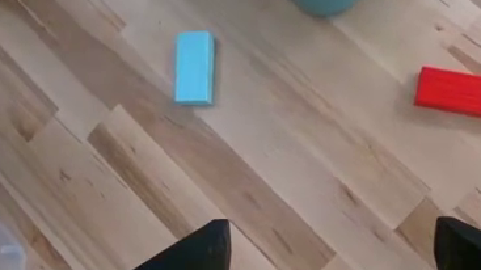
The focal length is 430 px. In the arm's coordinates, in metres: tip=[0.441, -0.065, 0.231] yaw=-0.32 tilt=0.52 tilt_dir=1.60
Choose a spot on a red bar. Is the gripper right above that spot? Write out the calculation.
Red bar: pixel (477, 95)
Where the gripper would land: (370, 222)
Error right in the image ≈ 0.084 m
Error up in the image ≈ 0.096 m
Image right, in the arm's axes = (cos(yaw), sin(yaw)) = (cos(-0.32), sin(-0.32)) = (0.949, -0.315)
Image up, in the arm's axes = (-sin(yaw), cos(yaw)) = (0.315, 0.949)
Move = error right · image right + error up · image up = 0.084 · (0.949, -0.315) + 0.096 · (0.315, 0.949) = (0.110, 0.065) m
New position = tip + move = (0.441, -0.065) + (0.110, 0.065) = (0.551, 0.000) m
Distance to move = √(0.110² + 0.065²) = 0.128 m
Lined up (within 0.02 m)? 0.128 ≥ 0.02, so no
